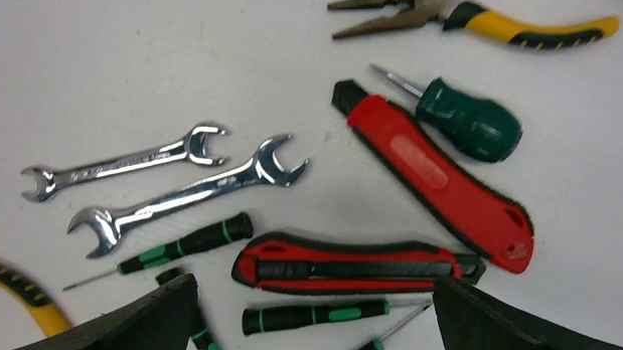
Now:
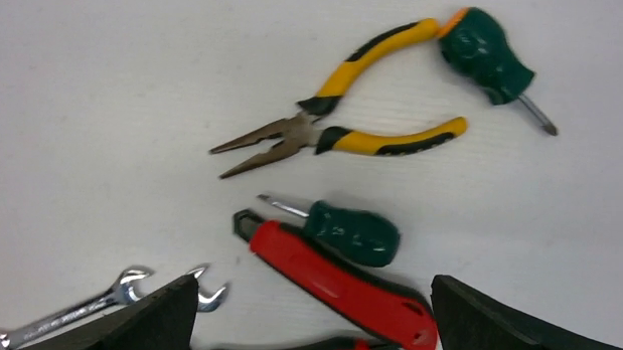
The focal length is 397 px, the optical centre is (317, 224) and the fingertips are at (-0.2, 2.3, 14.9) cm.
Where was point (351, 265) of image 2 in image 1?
[457, 160]
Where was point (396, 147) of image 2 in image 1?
[534, 36]
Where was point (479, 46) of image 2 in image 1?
out of view
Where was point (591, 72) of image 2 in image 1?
out of view
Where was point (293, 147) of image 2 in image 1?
[422, 16]
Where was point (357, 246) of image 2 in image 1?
[471, 137]
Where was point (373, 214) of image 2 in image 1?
[497, 103]
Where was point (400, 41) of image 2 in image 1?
out of view
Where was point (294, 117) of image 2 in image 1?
out of view
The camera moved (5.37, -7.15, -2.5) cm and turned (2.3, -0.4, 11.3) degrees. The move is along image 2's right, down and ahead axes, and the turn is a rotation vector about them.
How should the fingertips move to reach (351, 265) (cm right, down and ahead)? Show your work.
Same point in image 1: (457, 160)
Lens distortion: small
Without the rotation = (457, 160) rotated by (-2.3, 0.4, -11.3) degrees = (445, 150)
Parallax in y = 150 - 265 = -115 px
Pixels from centre = 150 - 224 = -74 px
Depth = (focal length · move down - pixels from centre · move ahead) / parallax = (397 · (-7.15) - (-74) · (-2.5)) / (-115) = (-2838.55 - 185) / (-115) = -3023.55 / (-115) = 26.3 cm
Right of the camera = (x - centre x) · depth / focal length = (351 - 317) · 26.3 / 397 = 2.3 cm
Down from the camera = (y - centre y) · depth / focal length = (265 - 224) · 26.3 / 397 = 2.7 cm
From the fingertips = (right, down, depth) - fingertips = (2.3, 2.7, 26.3) - (-0.2, 2.3, 14.9) = (2.5, 0.4, 11.4) cm
Would the fingertips close on that exact spot? no
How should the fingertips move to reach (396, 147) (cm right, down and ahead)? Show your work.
Same point in image 1: (534, 36)
Lens distortion: small
Without the rotation = (534, 36) rotated by (-2.3, 0.4, -11.3) degrees = (494, 16)
Parallax in y = 16 - 147 = -131 px
Pixels from centre = 16 - 224 = -208 px
Depth = (focal length · move down - pixels from centre · move ahead) / parallax = (397 · (-7.15) - (-208) · (-2.5)) / (-131) = (-2838.55 - 520) / (-131) = -3358.55 / (-131) = 25.6 cm
Right of the camera = (x - centre x) · depth / focal length = (396 - 317) · 25.6 / 397 = 5.1 cm
Down from the camera = (y - centre y) · depth / focal length = (147 - 224) · 25.6 / 397 = -5.0 cm
From the fingertips = (right, down, depth) - fingertips = (5.1, -5.0, 25.6) - (-0.2, 2.3, 14.9) = (5.3, -7.3, 10.7) cm
Would the fingertips close on that exact spot? no
